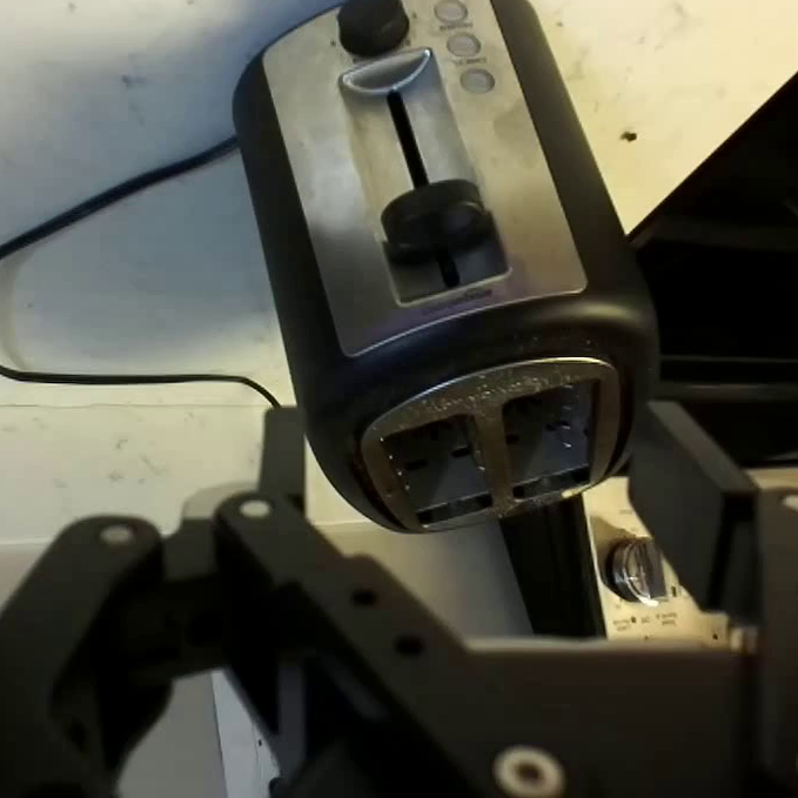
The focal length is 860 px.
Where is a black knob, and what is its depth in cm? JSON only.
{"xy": [437, 222], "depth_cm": 30.1}
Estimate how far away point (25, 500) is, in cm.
62.2
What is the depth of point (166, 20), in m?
0.381
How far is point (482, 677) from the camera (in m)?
0.080
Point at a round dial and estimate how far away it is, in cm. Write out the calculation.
Position in the image: (373, 22)
Endpoints: (340, 35), (403, 10)
Span in the image = √((403 - 340)² + (35 - 10)²) = 68 px
Physical span ≈ 2.6 cm
Distance from the camera = focal length · physical span / span in the image = 860 · 2.6 / 68 = 32.9 cm
